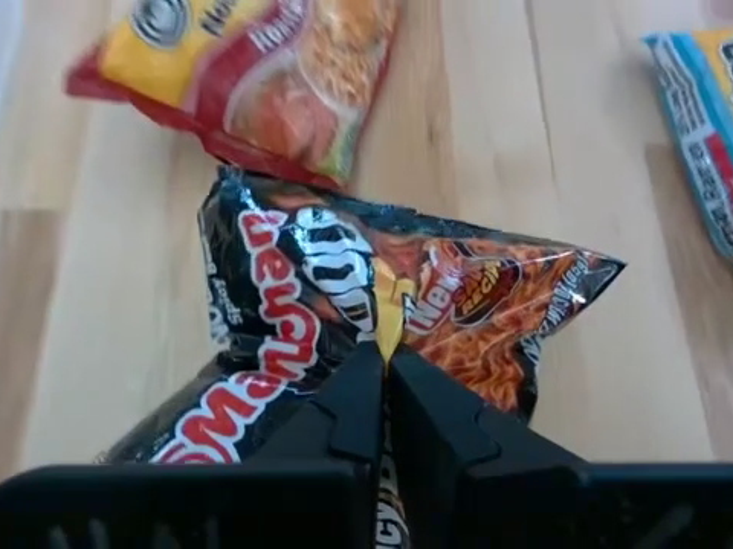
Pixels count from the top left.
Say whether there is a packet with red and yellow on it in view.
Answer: Yes, near the top.
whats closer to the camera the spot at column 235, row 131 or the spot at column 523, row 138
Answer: spot at column 235, row 131
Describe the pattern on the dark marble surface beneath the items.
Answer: The surface is not dark marble but light wood with visible planks and grain.
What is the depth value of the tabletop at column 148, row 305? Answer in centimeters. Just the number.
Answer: 20.1
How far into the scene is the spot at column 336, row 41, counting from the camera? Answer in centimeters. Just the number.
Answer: 21.8
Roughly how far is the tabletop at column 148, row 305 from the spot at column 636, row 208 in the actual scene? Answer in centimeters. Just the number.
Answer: 21.5
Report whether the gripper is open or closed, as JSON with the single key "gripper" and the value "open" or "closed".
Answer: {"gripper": "closed"}
